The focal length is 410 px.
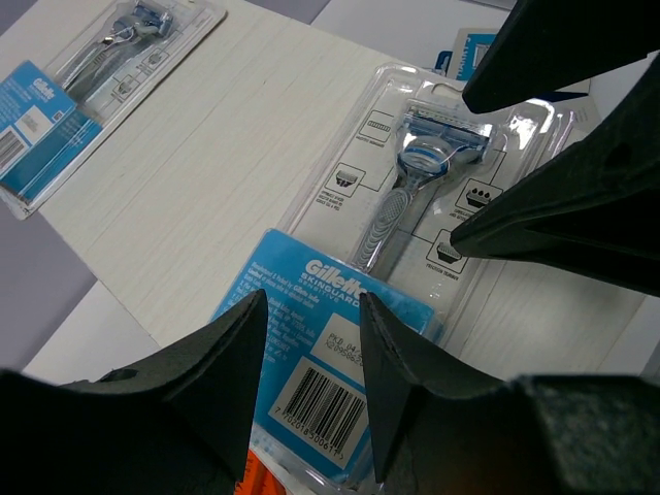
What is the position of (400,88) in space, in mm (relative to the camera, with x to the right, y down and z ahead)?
(39, -87, 215)

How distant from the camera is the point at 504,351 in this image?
0.512 feet

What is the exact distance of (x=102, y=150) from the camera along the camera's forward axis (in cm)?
26.3

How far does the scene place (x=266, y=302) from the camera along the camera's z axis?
0.500 ft

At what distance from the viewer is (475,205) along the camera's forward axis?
0.587 ft

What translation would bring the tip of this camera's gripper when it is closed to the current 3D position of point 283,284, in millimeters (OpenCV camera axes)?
(-13, -4, 18)

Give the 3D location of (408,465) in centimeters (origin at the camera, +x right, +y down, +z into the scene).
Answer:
(1.3, 3.3, 6.2)

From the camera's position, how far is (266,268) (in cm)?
17.1

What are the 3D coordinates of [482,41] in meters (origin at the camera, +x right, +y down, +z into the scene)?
(0.231, -0.315, 0.602)

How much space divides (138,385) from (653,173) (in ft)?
0.31

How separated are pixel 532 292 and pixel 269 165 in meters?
0.14

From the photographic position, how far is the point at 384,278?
0.581 feet

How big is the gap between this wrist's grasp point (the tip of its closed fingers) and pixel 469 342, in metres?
0.07

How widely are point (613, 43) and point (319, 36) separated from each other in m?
0.16

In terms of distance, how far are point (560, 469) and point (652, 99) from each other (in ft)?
0.23

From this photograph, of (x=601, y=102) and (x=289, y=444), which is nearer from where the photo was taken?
(x=289, y=444)

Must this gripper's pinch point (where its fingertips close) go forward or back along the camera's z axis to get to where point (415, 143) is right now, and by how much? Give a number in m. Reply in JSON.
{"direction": "forward", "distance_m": 0.034}

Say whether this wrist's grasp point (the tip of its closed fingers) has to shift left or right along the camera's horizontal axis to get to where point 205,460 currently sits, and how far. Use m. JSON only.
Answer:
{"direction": "left", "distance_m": 0.018}

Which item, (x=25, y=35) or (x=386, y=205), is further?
(x=25, y=35)

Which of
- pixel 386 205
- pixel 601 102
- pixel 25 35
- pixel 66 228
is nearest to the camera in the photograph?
pixel 386 205

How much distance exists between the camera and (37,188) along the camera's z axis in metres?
0.26

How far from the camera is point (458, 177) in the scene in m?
0.19

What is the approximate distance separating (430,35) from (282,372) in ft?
2.25

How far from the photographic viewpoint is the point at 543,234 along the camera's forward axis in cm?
11.5

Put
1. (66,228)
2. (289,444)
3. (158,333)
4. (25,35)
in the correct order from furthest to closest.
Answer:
1. (25,35)
2. (66,228)
3. (158,333)
4. (289,444)

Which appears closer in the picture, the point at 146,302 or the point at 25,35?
the point at 146,302

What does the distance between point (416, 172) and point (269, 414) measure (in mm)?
116
